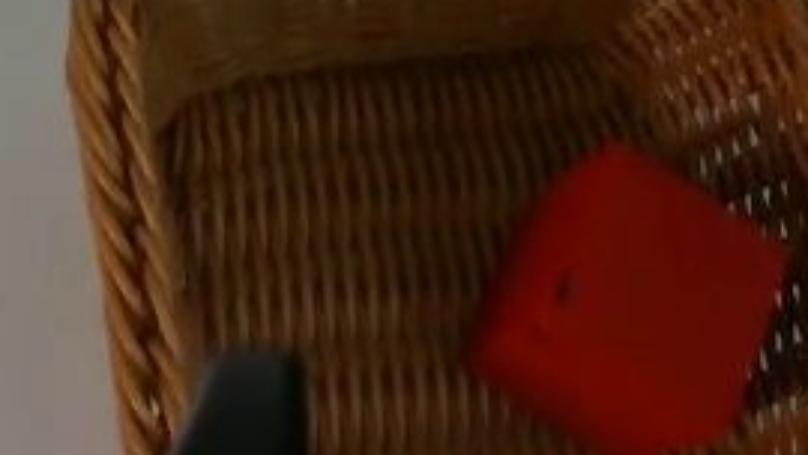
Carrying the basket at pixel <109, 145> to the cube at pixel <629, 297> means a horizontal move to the right in the frame.
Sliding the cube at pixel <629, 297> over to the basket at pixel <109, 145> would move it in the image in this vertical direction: up.
